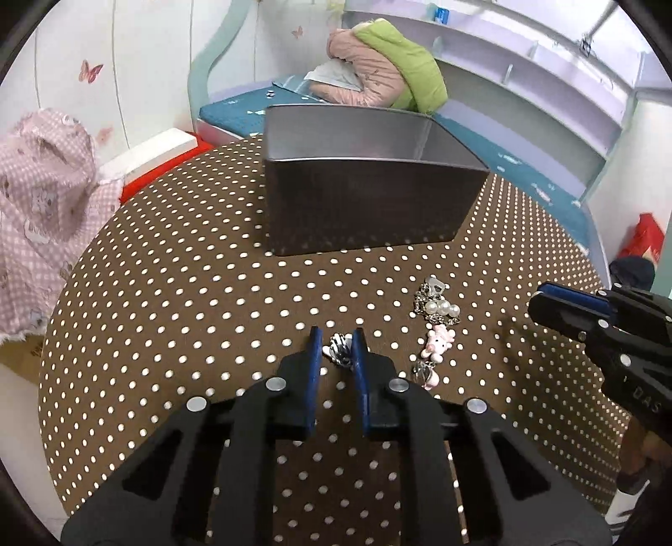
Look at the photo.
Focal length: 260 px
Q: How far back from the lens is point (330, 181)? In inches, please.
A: 4.9 in
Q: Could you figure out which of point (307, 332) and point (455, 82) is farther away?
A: point (455, 82)
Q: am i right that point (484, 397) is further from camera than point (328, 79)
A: no
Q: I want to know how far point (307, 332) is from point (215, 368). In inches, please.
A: 2.1 in
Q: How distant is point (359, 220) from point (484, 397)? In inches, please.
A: 5.1 in
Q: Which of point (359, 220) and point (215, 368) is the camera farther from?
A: point (359, 220)
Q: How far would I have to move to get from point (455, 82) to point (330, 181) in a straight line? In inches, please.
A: 65.6 in
